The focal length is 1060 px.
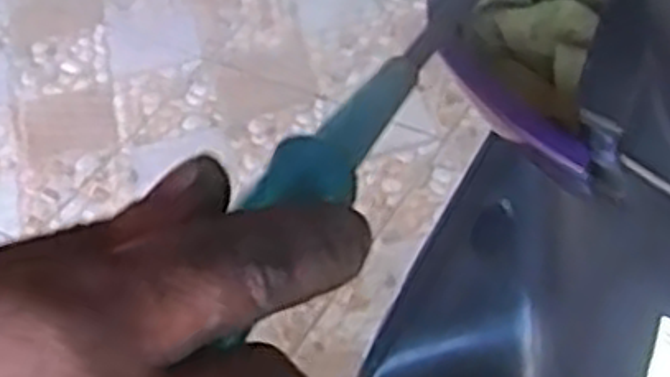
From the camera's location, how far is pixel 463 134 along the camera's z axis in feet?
4.829

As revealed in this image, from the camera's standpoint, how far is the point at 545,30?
47.8 cm

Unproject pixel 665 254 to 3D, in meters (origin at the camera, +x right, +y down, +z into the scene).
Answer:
(0.135, 0.027, 0.423)

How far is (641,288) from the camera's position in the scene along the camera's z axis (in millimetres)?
454

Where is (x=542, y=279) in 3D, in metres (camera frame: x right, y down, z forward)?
(0.123, 0.054, 0.621)

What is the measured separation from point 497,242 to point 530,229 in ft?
0.069

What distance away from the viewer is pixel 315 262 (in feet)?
0.703

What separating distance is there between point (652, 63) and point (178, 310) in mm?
223

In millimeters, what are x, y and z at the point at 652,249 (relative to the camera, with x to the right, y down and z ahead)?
(132, 25, 430)

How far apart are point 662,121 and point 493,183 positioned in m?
0.253

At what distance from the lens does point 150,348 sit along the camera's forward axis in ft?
0.589

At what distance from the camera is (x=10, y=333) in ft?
0.549

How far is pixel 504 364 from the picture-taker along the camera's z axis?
66.4 centimetres

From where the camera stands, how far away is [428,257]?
626mm

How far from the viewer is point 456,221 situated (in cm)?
61.5
